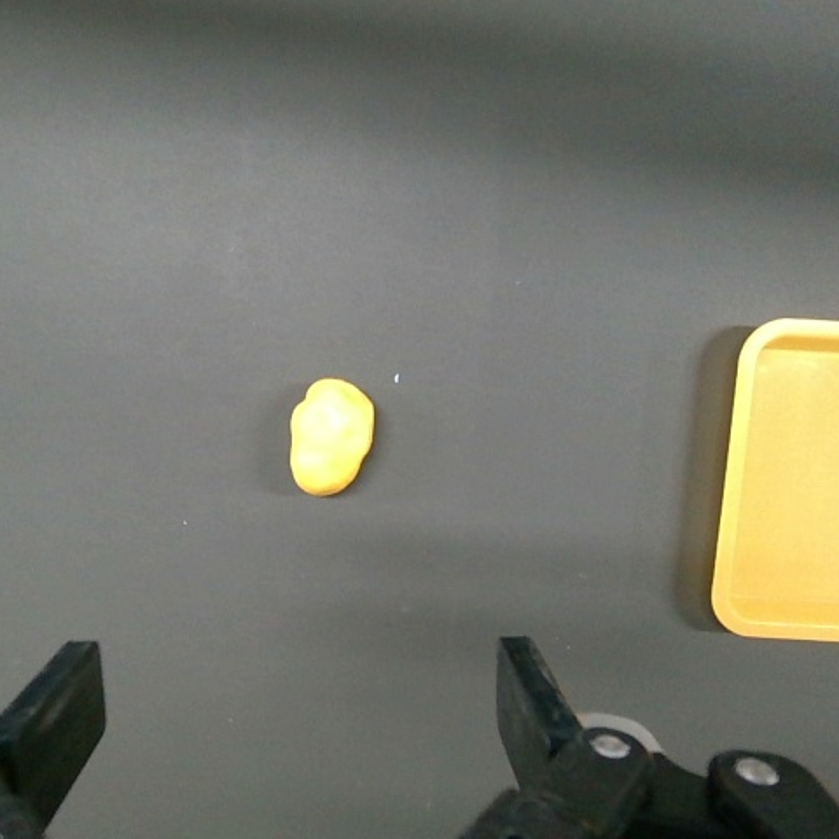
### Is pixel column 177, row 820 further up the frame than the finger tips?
No.

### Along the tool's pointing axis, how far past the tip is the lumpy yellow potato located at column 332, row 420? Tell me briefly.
Looks like 36.2 centimetres.

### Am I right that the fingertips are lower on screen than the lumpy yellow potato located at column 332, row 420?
Yes.

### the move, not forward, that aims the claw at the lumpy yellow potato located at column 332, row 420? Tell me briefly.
Move the gripper 0.1 centimetres to the right and 3.6 centimetres up.

